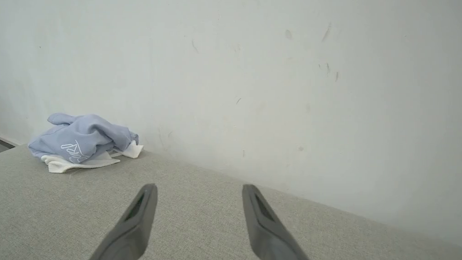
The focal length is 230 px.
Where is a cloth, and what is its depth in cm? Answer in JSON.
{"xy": [81, 134], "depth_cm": 40.5}
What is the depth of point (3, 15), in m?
0.81
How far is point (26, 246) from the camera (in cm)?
26.7
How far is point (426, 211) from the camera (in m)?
0.41
